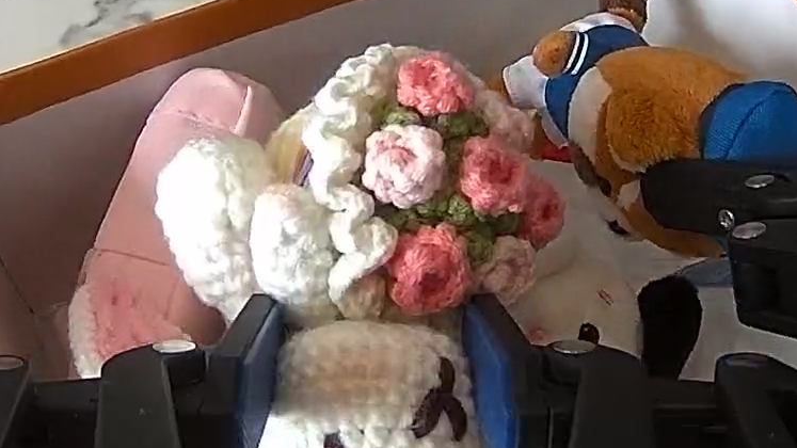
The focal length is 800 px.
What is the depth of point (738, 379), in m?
0.09
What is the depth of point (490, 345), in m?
0.12
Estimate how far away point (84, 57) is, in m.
0.21
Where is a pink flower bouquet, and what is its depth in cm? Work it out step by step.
Position in the image: (448, 175)
Edge pixels: (452, 62), (470, 294)
Apparent size = sqrt((470 - 452)^2 + (294 - 62)^2) = 233 px
True size ≈ 4.4 cm
Distance from the camera = focal length * true size / apparent size = 800 * 4.4 / 233 = 15.1 cm
